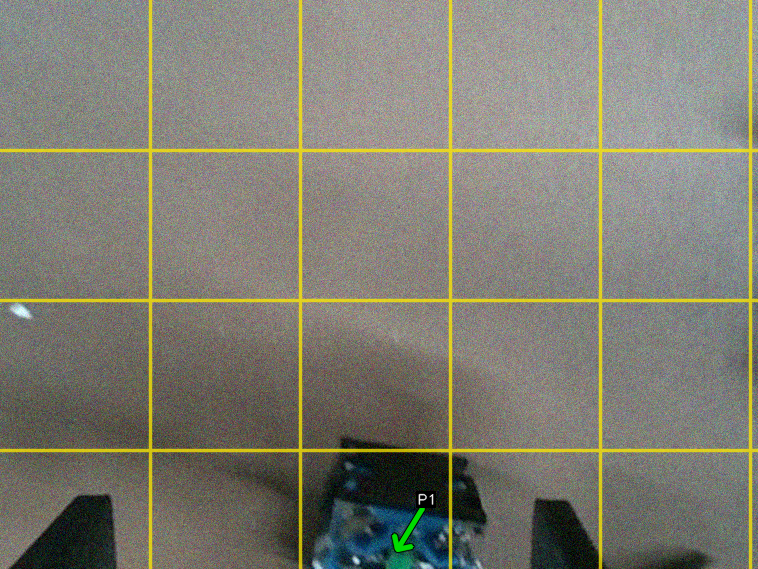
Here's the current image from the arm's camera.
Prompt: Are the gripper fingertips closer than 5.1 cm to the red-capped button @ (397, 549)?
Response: Yep.

